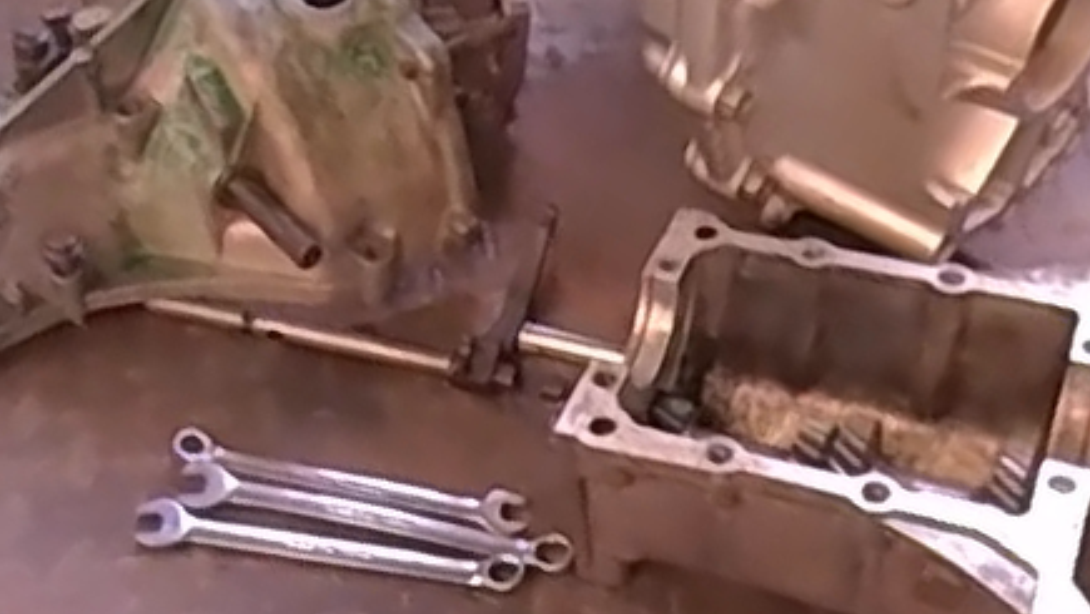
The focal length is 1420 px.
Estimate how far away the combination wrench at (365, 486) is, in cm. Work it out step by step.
Edges: (171, 438), (527, 517)
Real size across the view: about 15.7 cm
Size in pixels = sqrt((527 - 171)^2 + (517 - 438)^2) = 365 px
Distance from the camera = focal length * real size / size in pixels = 1420 * 15.7 / 365 = 61.1 cm
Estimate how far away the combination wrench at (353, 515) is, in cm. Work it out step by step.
Edges: (200, 485), (572, 550)
Real size across the view: about 15.9 cm
Size in pixels = sqrt((572 - 200)^2 + (550 - 485)^2) = 378 px
Distance from the camera = focal length * real size / size in pixels = 1420 * 15.9 / 378 = 59.7 cm
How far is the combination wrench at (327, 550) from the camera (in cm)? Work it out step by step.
Edges: (134, 520), (523, 570)
Real size across the view: about 16.2 cm
Size in pixels = sqrt((523 - 134)^2 + (570 - 520)^2) = 392 px
Distance from the camera = focal length * real size / size in pixels = 1420 * 16.2 / 392 = 58.7 cm
